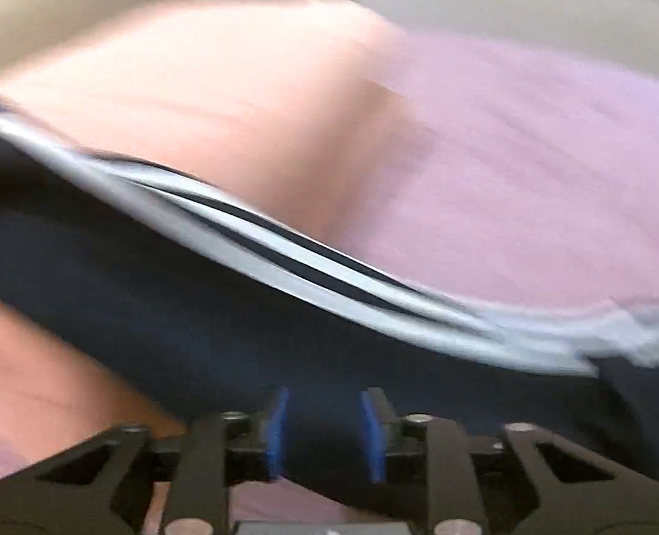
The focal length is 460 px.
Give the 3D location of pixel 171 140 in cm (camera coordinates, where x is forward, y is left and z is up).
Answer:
(26.2, 9.6, 7.8)

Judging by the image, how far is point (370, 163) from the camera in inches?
18.66

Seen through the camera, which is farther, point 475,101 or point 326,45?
point 475,101

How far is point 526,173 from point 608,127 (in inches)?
11.62

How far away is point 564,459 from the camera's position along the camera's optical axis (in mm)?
80

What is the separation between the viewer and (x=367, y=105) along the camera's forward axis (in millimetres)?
487

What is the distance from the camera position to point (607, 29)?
54.78 inches

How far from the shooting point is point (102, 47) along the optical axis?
42.0 cm

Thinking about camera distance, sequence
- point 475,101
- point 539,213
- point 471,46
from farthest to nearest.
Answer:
point 471,46 > point 475,101 > point 539,213

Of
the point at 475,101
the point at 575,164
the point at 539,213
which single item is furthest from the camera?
the point at 475,101

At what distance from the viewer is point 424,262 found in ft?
1.332

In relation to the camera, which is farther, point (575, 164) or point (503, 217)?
point (575, 164)

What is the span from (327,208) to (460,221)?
144 millimetres

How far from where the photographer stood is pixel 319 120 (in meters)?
0.371

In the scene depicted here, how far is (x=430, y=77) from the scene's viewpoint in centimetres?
81.0

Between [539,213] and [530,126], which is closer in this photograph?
[539,213]

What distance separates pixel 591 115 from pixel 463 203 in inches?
17.32

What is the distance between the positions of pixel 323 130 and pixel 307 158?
3.8 cm

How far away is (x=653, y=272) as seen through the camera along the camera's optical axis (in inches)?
15.19

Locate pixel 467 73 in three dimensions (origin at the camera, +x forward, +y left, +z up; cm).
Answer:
(83.8, -27.6, 39.2)

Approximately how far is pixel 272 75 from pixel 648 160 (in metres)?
0.582

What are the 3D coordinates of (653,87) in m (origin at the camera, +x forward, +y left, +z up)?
(0.882, -0.818, 0.465)

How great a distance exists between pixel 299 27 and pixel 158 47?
0.147 meters
